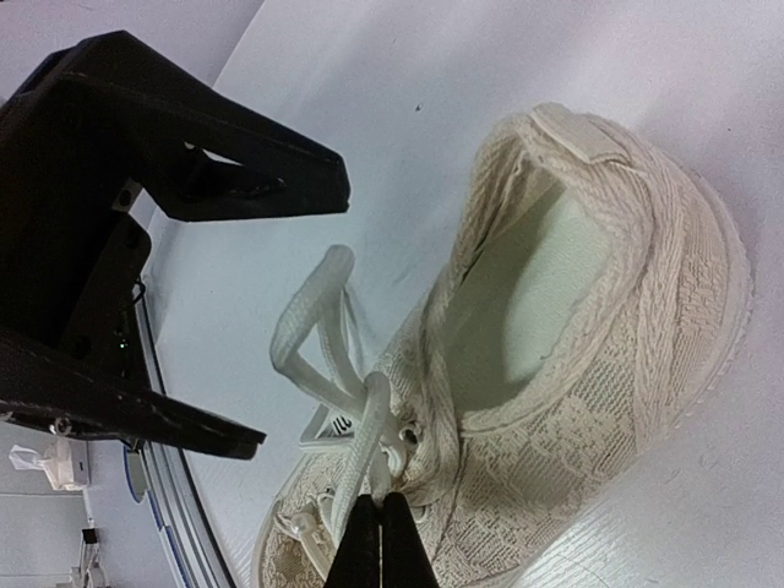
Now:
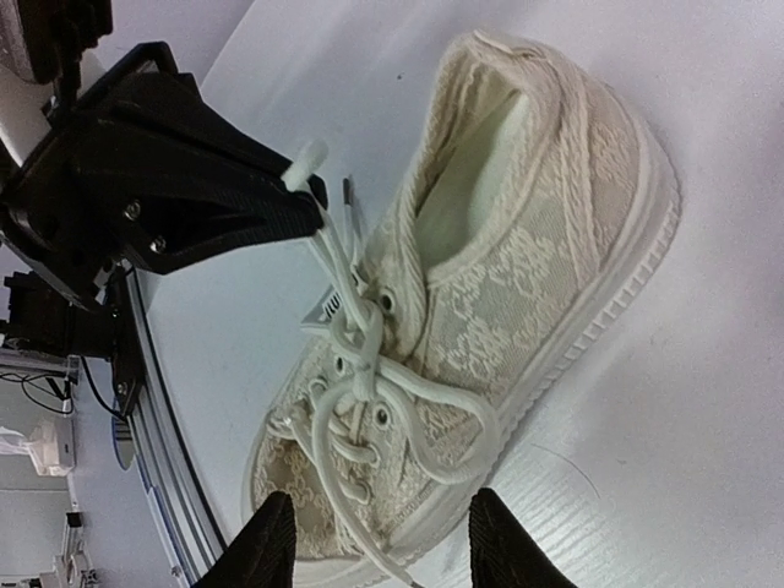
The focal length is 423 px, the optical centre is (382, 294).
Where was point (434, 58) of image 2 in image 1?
[460, 88]
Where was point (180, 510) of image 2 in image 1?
[191, 550]
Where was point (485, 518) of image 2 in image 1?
on the gripper
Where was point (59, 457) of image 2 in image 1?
[74, 474]
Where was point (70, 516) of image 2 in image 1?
[86, 532]
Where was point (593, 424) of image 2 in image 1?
[626, 542]
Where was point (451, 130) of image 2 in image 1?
[489, 228]
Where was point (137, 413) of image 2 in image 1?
[148, 448]
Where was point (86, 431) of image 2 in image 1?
[100, 452]
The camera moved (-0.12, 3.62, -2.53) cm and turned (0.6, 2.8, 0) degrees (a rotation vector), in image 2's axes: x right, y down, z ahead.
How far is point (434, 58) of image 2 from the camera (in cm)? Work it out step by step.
In image 1: (460, 88)
Lens distortion: too large to triangulate
Estimated depth ≈ 21.3 cm
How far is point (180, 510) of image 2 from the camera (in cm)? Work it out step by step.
In image 1: (191, 550)
Lens distortion: too large to triangulate
Estimated depth ≈ 29.5 cm
